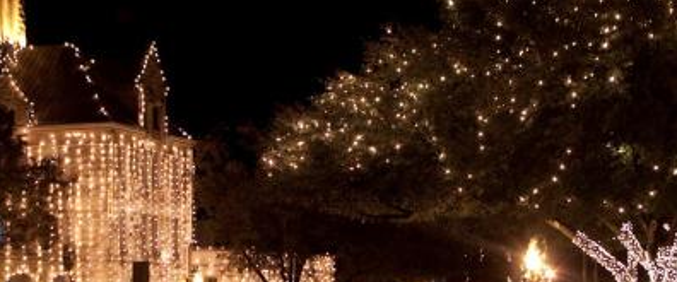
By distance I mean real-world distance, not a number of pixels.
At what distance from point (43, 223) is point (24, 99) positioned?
12129 millimetres

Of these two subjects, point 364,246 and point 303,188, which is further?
point 364,246

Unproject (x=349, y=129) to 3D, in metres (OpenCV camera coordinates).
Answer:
(0.27, -0.29, 38.10)

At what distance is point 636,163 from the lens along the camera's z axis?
2751 centimetres

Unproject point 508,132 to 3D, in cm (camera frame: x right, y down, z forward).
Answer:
(321, -16, 2997)

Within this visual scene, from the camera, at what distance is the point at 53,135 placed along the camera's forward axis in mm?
69145

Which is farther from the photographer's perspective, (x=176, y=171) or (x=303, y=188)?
(x=176, y=171)

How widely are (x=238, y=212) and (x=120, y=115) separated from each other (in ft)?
22.3

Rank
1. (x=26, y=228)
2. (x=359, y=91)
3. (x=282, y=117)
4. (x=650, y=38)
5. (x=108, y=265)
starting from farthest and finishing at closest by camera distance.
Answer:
(x=108, y=265) > (x=26, y=228) > (x=282, y=117) > (x=359, y=91) > (x=650, y=38)

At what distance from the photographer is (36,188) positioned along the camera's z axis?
57.7 meters

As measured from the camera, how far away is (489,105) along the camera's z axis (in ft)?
101

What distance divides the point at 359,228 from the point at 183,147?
31.6 ft

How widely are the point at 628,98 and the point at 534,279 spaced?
354 inches

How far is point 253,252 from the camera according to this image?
231 feet

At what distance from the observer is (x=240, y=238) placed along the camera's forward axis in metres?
69.3

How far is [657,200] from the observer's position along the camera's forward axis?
1158 inches

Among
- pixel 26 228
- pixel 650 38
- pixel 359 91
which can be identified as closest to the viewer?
pixel 650 38

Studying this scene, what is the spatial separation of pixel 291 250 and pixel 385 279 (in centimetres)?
851

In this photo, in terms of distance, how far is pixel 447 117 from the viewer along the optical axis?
107 feet

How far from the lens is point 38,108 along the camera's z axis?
229 ft

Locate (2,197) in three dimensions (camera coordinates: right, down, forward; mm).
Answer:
(-12061, 2026, 56803)

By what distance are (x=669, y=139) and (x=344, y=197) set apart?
14.3m
